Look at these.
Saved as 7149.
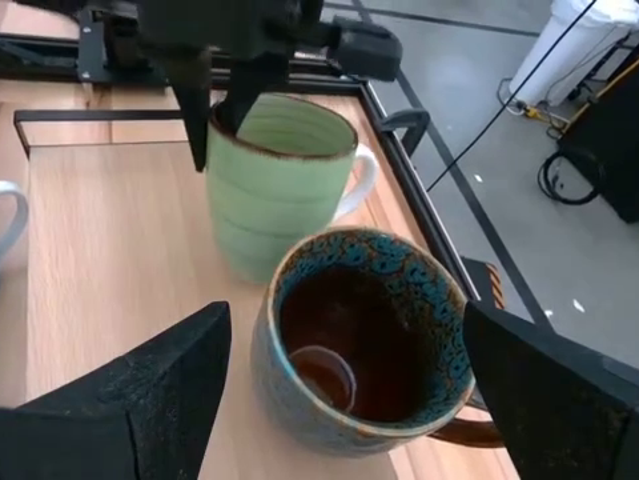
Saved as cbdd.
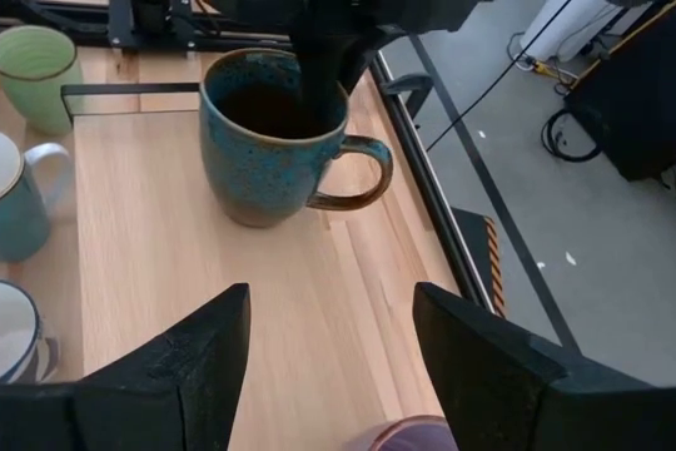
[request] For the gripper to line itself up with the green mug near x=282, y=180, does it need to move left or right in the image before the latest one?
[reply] Left
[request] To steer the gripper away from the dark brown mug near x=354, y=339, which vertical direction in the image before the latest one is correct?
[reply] Up
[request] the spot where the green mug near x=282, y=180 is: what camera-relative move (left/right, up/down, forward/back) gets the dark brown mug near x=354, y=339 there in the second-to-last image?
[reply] 4.3 cm to the left, 9.5 cm up and 2.7 cm back
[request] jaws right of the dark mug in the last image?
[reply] Yes
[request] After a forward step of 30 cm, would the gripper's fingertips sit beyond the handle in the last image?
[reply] Yes
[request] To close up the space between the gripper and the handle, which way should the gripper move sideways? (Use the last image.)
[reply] Right
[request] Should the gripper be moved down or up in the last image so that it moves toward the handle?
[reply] Up
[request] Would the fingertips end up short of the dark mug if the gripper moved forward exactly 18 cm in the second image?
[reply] No
